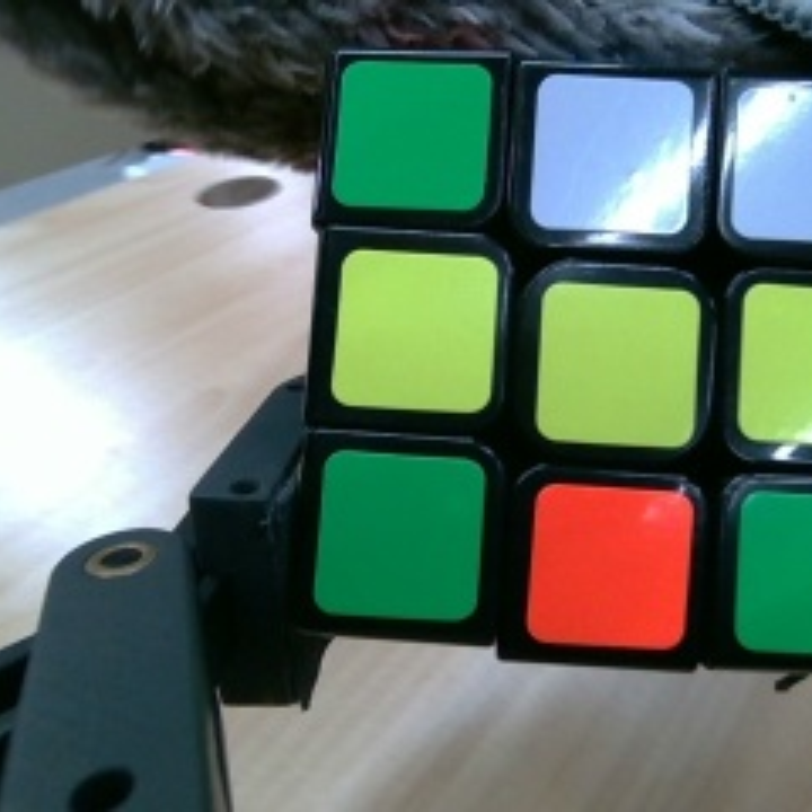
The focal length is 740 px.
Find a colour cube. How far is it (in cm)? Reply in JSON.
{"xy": [610, 407], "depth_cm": 7.6}
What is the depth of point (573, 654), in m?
0.075
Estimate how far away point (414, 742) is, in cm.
16.8
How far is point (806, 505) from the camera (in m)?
0.074
